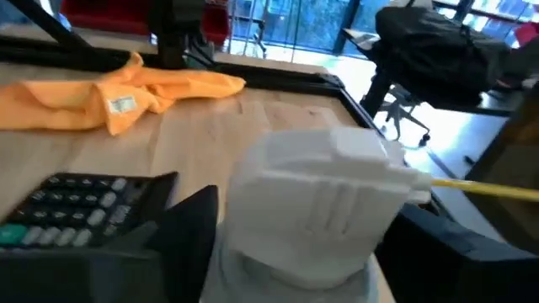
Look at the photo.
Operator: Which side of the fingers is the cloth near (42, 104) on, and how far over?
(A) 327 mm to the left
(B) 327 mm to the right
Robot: A
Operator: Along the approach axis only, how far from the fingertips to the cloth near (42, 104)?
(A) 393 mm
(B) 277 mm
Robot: B
